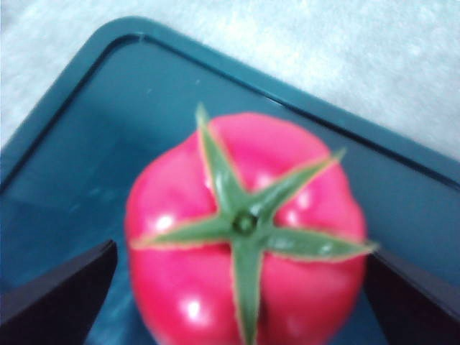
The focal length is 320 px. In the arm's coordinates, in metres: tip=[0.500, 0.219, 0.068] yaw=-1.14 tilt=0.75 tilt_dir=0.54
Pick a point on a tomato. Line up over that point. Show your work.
Tomato: pixel (244, 238)
Going straight down, the gripper lands at: (238, 249)
Gap right in the picture ≈ 0.005 m
Gap up in the picture ≈ -0.003 m
Picture right, in the arm's axes = (cos(yaw), sin(yaw)) = (cos(-1.14), sin(-1.14)) = (0.418, -0.909)
Picture up, in the arm's axes = (-sin(yaw), cos(yaw)) = (0.909, 0.418)
Move = gap right × picture right + gap up × picture up = 0.005 × (0.418, -0.909) + (-0.003) × (0.909, 0.418) = (-0.001, -0.006) m
Goal = tip + move = (0.500, 0.219) + (-0.001, -0.006) = (0.499, 0.213) m
Distance to move = √((-0.001)² + (-0.006)²) = 0.006 m
Lined up to begin with (within 0.02 m)? 0.006 < 0.02, so yes
